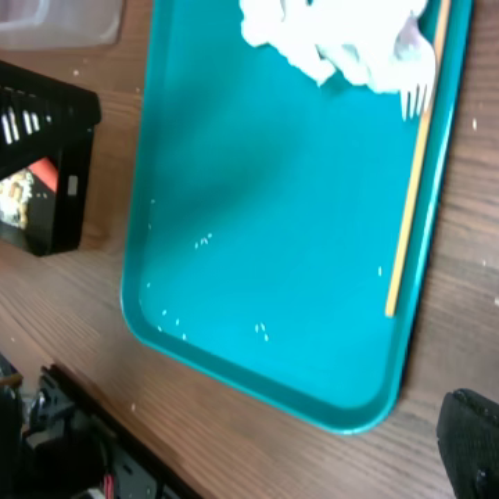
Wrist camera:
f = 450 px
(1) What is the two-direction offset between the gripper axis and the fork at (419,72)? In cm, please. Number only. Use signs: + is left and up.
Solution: (-12.1, 5.4)
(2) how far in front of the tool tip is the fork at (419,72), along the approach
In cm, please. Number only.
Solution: 24.0
